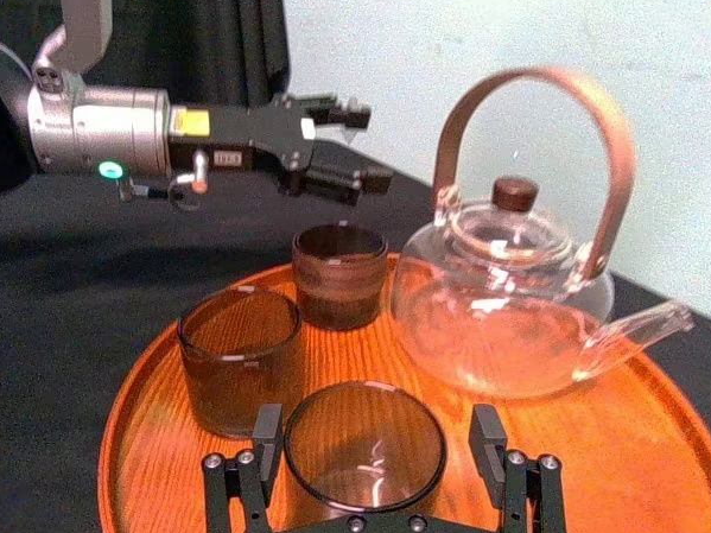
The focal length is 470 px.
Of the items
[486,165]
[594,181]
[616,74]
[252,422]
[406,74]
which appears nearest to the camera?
[252,422]

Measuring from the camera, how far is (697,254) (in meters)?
0.399

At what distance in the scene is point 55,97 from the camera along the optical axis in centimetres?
29.0

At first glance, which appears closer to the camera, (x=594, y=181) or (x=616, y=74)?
(x=616, y=74)

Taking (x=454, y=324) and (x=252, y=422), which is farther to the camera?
(x=454, y=324)

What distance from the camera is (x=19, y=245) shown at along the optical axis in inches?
18.48

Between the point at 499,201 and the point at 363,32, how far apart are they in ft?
1.825

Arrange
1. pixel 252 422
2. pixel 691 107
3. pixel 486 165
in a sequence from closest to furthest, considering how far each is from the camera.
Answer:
pixel 252 422
pixel 691 107
pixel 486 165

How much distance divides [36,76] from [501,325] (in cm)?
31.3

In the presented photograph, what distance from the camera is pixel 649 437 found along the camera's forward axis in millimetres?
268

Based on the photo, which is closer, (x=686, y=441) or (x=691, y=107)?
(x=686, y=441)

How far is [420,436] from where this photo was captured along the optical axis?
0.201m

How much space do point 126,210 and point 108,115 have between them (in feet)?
0.919

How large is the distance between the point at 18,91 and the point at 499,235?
30.8 cm

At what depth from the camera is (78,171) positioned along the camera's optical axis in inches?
12.37

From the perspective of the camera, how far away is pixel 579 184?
0.479 meters

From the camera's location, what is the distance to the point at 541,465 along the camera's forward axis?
0.147 meters

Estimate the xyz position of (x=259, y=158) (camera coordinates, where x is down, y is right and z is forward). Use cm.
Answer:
(-7.7, -6.8, 33.4)

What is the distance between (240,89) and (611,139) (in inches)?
34.31

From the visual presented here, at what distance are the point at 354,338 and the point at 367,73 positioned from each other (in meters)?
0.544

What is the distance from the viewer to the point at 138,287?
0.407 meters

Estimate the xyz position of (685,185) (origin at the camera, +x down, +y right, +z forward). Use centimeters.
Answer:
(-6.9, 28.4, 39.7)

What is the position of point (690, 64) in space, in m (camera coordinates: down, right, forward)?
(-0.164, 0.271, 0.376)
